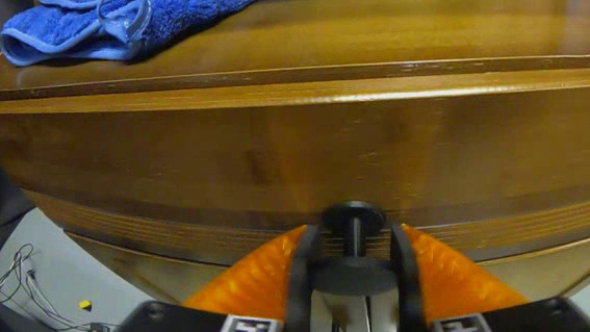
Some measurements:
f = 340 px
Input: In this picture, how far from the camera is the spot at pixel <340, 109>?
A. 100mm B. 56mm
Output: A. 100mm
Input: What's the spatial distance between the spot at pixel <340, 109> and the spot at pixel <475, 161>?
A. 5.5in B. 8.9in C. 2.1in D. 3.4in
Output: C. 2.1in
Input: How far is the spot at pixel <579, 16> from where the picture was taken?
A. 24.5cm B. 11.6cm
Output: B. 11.6cm
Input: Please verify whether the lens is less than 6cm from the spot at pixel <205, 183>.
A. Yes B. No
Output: B. No
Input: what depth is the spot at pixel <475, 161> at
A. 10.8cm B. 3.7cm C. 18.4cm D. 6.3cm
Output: A. 10.8cm
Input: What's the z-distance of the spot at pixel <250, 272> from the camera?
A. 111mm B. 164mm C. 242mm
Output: A. 111mm
